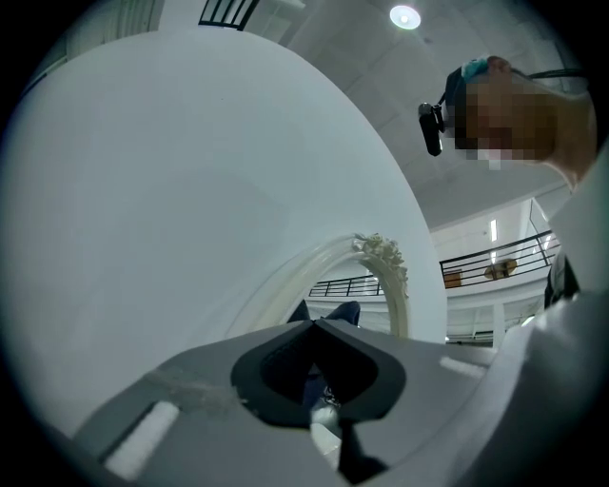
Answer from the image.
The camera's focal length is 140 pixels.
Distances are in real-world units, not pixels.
Euclidean distance the spot at pixel x=218, y=313 to the spot at pixel x=396, y=342 = 20.2 cm
3D distance between the spot at pixel x=340, y=259 and the spot at pixel x=307, y=280 = 8.6 cm
greater camera distance (the spot at pixel x=261, y=300, the spot at pixel x=340, y=259) = The spot at pixel x=340, y=259
the spot at pixel x=398, y=301 vs the spot at pixel x=396, y=342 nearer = The spot at pixel x=396, y=342
the spot at pixel x=218, y=313 depth value = 16.7 cm
camera range to the spot at pixel x=307, y=280 = 21.4 cm
